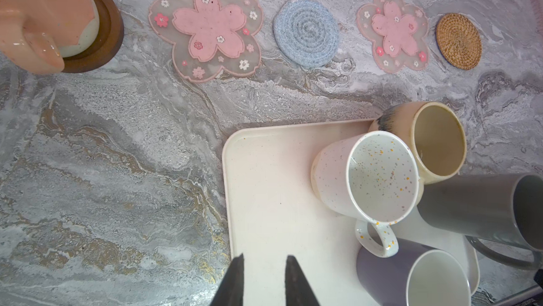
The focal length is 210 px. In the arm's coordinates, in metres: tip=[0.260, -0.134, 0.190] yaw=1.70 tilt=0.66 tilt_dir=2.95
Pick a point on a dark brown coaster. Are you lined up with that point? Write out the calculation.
Dark brown coaster: pixel (106, 37)
Where the gripper would land if lowered vertically: (229, 214)
Gap right in the picture ~ -0.149 m
Gap up in the picture ~ 0.196 m
Picture right, in the arm's axes = (cos(yaw), sin(yaw)) = (cos(1.70), sin(1.70)) = (-0.129, 0.992)
Picture up, in the arm's axes = (-sin(yaw), cos(yaw)) = (-0.992, -0.129)
Move = gap right * picture right + gap up * picture up = -0.149 * (-0.129, 0.992) + 0.196 * (-0.992, -0.129) = (-0.175, -0.173) m
Goal = tip + move = (0.260, -0.134) + (-0.175, -0.173) = (0.085, -0.307) m
Length of the move = sqrt((-0.175)**2 + (-0.173)**2) = 0.246 m
Lined up (within 0.02 m)? 0.246 >= 0.02, so no
